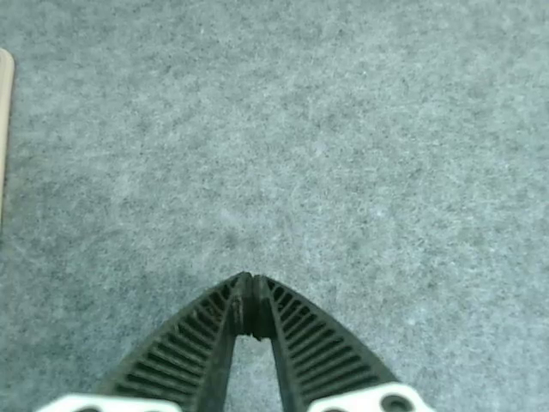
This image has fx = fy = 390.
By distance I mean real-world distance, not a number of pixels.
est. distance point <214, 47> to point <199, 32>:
0.016 m.
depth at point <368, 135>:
0.199 m.
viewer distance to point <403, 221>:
0.181 m.
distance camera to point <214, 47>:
0.225 m.
